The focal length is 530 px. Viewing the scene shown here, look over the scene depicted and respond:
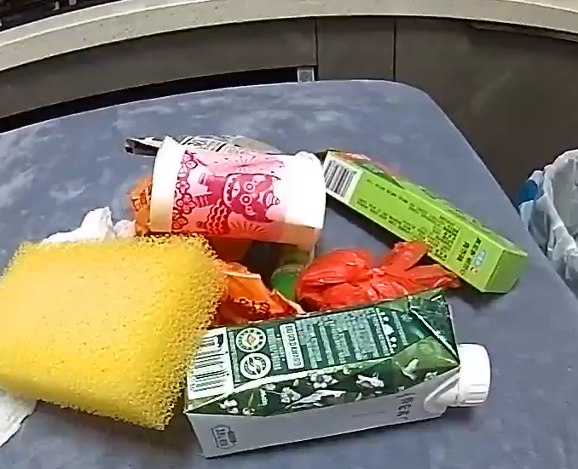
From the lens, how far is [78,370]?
19.2cm

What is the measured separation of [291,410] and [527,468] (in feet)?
0.390

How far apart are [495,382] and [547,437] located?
0.131 ft

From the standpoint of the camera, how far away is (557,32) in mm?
740

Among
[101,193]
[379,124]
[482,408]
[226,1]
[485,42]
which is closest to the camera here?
[482,408]

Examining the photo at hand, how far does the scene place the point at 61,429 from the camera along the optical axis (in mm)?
234

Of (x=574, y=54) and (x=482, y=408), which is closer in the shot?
(x=482, y=408)

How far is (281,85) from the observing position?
1.809 feet

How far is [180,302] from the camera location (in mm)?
205

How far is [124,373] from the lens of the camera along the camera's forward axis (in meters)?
0.188

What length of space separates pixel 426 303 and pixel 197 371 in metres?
0.102

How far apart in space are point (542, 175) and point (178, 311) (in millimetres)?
339

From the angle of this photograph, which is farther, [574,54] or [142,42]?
[574,54]

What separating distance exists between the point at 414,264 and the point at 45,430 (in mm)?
224

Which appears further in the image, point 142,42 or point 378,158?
point 142,42

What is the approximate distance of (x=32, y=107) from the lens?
0.714 m

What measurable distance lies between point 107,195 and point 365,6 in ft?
1.598

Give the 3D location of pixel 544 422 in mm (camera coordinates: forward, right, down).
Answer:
(229, 131, 85)

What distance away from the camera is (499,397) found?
24.2cm

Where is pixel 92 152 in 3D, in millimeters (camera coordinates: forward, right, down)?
(466, -179, -83)

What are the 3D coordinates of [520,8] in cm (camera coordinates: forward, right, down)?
(70.9, 36.2, -36.8)

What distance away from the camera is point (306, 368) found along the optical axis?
0.201m

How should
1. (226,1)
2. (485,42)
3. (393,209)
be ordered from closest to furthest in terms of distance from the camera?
(393,209) < (226,1) < (485,42)
